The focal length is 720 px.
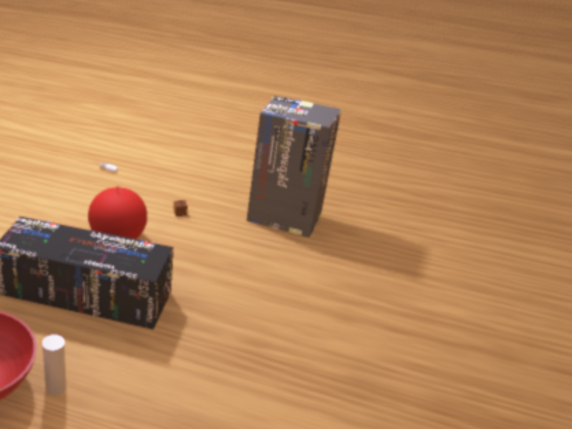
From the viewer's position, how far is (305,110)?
969mm

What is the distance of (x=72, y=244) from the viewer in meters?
0.809

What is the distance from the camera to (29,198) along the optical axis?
1.009m

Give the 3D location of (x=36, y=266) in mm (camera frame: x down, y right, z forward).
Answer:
(58, -281, 787)

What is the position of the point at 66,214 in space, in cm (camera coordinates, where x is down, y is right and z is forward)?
(-0.1, -30.7, 98.6)

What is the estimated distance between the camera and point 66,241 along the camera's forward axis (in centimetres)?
81.2

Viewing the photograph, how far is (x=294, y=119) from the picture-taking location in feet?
3.085

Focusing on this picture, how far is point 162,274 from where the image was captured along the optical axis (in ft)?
2.626

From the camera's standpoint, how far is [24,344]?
719mm

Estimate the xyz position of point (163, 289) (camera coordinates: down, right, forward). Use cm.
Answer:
(8.7, -14.0, 82.3)

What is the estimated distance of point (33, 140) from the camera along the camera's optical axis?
3.809ft

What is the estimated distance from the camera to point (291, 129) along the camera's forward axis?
3.108 ft

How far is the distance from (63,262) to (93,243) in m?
0.050
